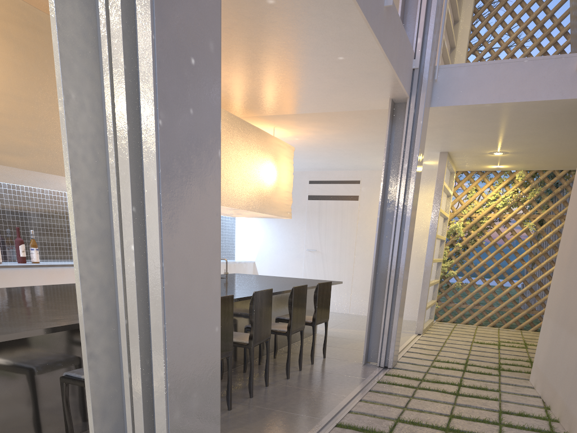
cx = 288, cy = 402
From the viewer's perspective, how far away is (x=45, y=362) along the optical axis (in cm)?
128

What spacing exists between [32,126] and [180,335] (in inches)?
43.5

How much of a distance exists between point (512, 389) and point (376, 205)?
251 centimetres

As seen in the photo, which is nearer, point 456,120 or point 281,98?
point 281,98

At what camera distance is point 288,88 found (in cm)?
202

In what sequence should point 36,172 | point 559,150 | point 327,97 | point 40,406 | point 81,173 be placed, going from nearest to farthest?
point 81,173, point 40,406, point 36,172, point 327,97, point 559,150

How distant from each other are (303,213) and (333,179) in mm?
397

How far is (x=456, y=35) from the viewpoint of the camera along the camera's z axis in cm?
345

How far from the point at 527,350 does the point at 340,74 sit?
83.0 inches

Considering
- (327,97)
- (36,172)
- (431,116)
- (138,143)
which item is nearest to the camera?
(138,143)

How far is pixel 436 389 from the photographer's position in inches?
81.7

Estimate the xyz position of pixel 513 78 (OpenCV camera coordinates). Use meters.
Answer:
(0.98, -1.41, 2.02)

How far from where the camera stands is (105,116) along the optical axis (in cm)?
67

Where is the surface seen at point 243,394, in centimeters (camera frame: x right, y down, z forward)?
(-18, -3, 188)

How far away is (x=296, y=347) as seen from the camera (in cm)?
281

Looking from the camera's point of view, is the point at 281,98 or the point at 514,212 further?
the point at 514,212

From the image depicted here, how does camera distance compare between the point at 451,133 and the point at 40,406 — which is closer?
the point at 40,406

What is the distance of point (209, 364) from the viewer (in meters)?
0.76

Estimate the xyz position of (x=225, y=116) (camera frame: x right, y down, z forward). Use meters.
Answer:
(-0.29, -1.34, 2.17)

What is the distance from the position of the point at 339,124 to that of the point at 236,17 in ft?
4.20

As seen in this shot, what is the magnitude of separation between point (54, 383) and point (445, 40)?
334 cm

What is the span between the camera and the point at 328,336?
10.6ft

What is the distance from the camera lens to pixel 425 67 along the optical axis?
78.4 inches
